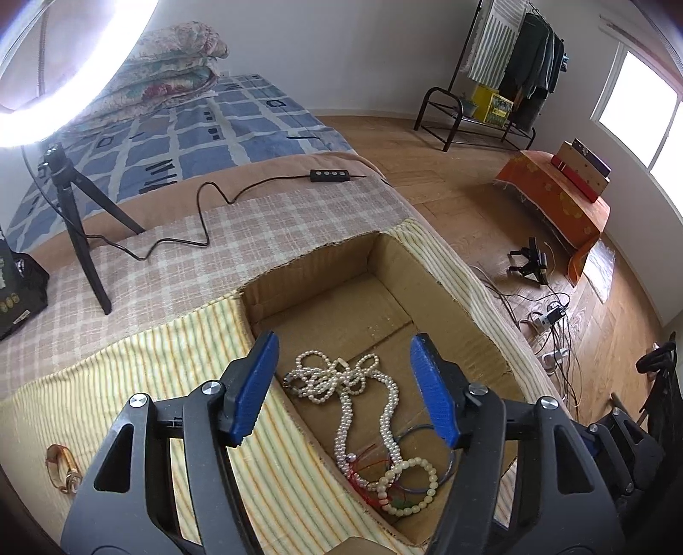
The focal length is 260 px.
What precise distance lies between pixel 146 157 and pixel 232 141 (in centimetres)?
21.3

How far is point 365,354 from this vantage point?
0.248 m

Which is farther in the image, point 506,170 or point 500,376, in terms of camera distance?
point 506,170

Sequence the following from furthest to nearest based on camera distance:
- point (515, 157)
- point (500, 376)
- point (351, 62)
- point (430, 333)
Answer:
point (351, 62) → point (515, 157) → point (430, 333) → point (500, 376)

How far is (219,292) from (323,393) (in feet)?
0.505

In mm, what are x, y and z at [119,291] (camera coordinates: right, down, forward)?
(-270, 27, 232)

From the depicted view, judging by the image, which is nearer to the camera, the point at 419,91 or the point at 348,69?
the point at 348,69

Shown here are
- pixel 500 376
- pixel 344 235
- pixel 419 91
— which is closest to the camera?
pixel 500 376

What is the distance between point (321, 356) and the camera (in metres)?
0.235

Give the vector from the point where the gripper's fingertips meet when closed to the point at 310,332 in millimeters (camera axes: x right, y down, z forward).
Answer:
(-31, 27, 119)

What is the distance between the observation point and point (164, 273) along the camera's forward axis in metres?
0.263

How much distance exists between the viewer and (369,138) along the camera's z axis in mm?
1365

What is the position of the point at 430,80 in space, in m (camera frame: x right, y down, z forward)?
(0.678, -1.445, 1.555)

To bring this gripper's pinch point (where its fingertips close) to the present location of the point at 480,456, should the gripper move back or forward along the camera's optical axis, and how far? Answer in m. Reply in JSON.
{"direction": "back", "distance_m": 0.085}

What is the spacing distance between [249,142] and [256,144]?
2.3 centimetres

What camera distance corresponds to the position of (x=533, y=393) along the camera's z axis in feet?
0.798

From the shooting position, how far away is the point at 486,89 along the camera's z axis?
1364 millimetres

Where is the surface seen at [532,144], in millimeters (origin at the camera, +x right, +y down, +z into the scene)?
(2075, -1362, 2072)

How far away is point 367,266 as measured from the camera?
0.987 feet

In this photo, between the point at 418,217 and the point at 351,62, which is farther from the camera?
the point at 351,62

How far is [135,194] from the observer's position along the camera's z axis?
357 mm

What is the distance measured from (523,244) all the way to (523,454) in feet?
4.208

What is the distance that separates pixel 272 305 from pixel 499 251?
1014 millimetres

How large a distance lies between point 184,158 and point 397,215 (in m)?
0.446

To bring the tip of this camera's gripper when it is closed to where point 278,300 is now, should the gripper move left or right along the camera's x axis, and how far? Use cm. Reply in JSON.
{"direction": "left", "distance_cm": 6.1}

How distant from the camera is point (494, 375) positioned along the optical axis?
210mm

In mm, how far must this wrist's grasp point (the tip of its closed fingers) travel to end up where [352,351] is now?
123
